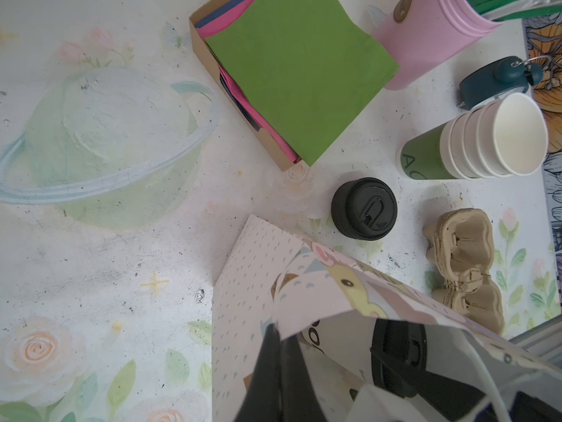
Q: distance from camera to the spot at (212, 169) in cm? Number only.
A: 33.3
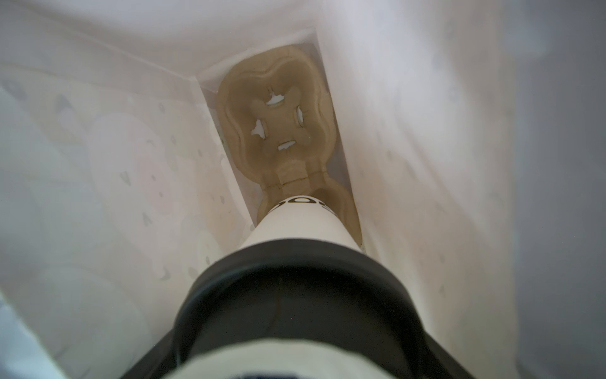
Q: distance from camera to the spot at (191, 335) in cm? Number only.
A: 6.5
